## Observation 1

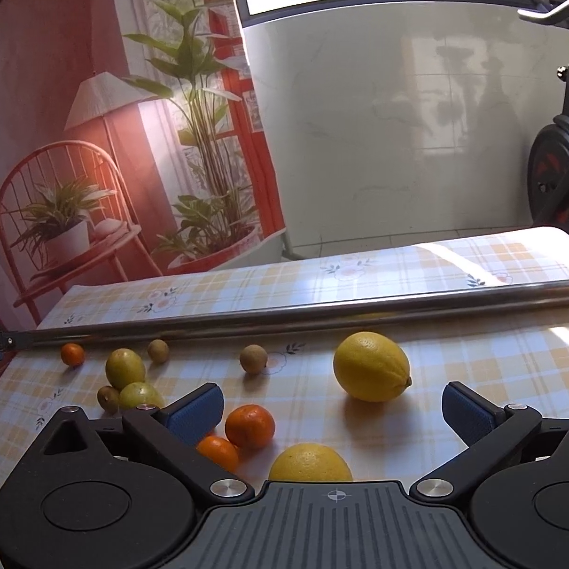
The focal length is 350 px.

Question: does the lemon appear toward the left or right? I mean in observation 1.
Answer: Right.

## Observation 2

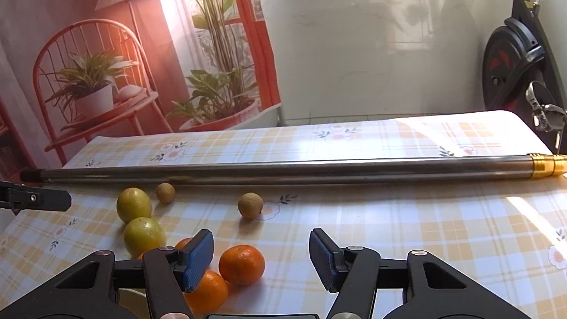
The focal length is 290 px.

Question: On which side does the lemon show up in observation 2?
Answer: Left.

